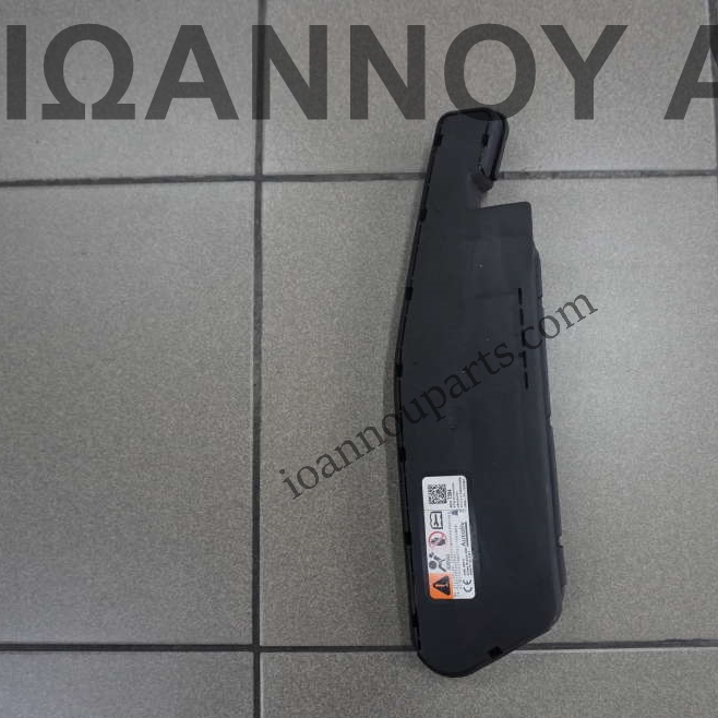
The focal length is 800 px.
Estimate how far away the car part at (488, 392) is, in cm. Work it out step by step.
Opposite edges: (449, 114), (492, 664)
Real size ≈ 38.2 cm
Size in pixels = sqrt((492 - 449)^2 + (664 - 114)^2) = 552 px
Distance = focal length * real size / size in pixels = 800 * 38.2 / 552 = 55.4 cm
